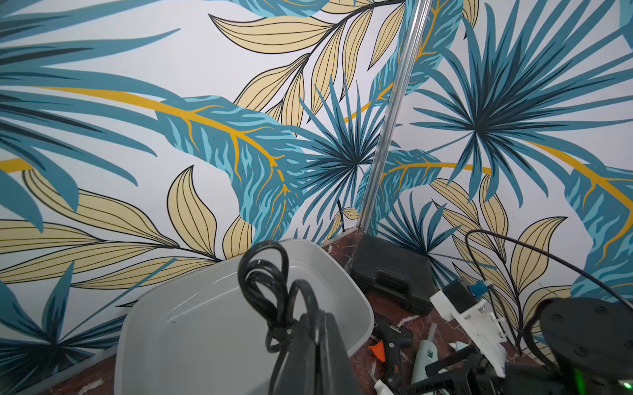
Prompt: Camera distance of point (496, 258)?
A: 1.167 metres
B: 0.624 metres
Response: B

Prompt: Camera distance of point (519, 322)?
A: 0.388 metres
B: 0.616 metres
Response: B

Prompt: Camera distance of point (318, 373)?
A: 0.068 metres
B: 0.032 metres
Response: A

Prompt: Camera distance of point (60, 107)?
A: 0.293 metres
B: 0.206 metres
Response: A

